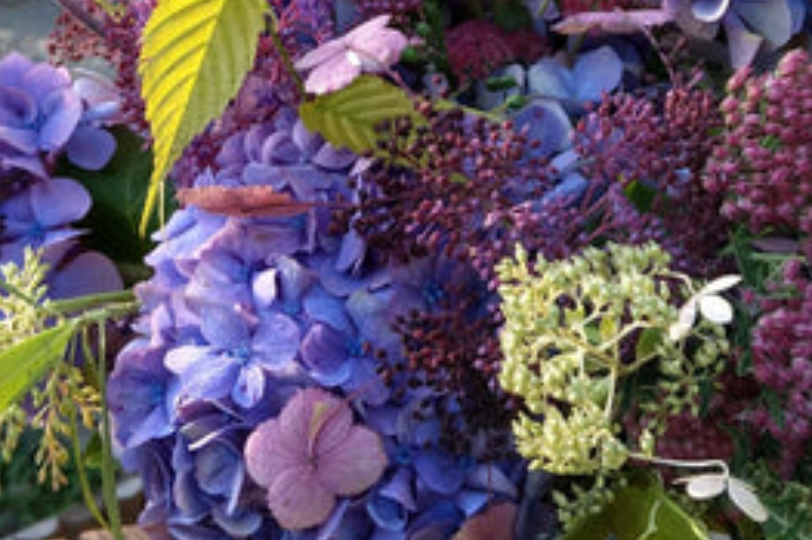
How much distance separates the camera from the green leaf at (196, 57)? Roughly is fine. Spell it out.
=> thirty-four inches
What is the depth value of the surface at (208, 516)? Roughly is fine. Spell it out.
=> thirty-seven inches
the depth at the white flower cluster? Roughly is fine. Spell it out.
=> thirty-four inches
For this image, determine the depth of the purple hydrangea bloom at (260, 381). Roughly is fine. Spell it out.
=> thirty-five inches
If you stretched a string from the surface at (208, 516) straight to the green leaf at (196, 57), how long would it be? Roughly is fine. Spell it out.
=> seven inches
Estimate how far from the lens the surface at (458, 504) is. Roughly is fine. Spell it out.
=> thirty-seven inches
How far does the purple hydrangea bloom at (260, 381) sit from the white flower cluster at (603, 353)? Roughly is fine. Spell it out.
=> four inches
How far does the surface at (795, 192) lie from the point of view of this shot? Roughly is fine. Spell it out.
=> thirty-four inches
